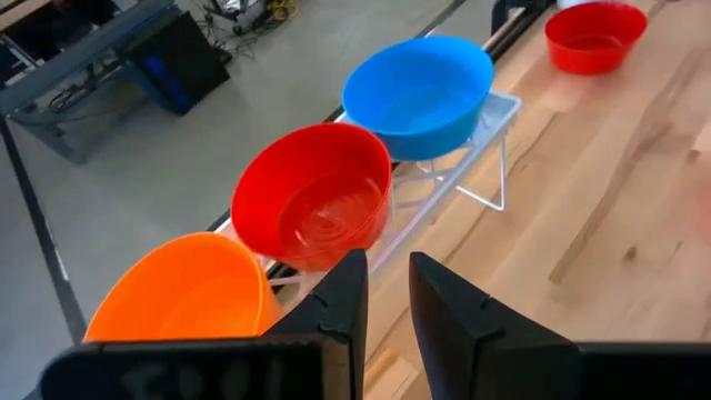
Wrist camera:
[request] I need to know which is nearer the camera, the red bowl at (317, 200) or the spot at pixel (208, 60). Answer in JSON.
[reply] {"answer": "red bowl at (317, 200)"}
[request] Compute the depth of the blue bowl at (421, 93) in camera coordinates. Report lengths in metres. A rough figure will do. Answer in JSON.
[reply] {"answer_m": 0.34}
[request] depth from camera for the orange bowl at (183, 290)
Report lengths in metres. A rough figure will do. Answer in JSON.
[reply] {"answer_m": 0.25}
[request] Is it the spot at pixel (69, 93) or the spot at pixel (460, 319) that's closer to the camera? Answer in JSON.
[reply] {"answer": "spot at pixel (460, 319)"}
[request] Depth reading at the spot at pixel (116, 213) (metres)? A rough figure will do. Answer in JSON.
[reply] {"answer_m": 2.06}
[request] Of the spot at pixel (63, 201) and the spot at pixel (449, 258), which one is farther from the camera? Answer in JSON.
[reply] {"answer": "spot at pixel (63, 201)"}
